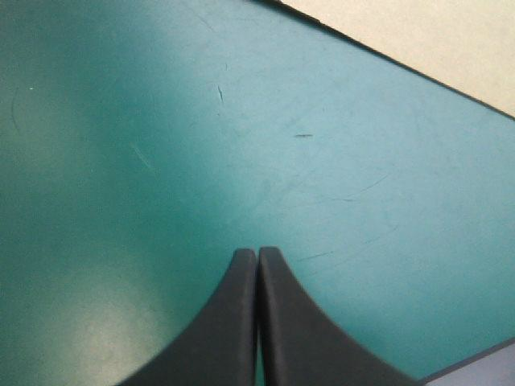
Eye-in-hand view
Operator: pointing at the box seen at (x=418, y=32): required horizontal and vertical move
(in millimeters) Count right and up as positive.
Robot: 92, 66
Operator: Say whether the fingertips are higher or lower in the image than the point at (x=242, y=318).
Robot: higher
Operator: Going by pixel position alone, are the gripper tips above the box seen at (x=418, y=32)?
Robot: no
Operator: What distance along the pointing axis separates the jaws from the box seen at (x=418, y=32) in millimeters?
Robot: 136
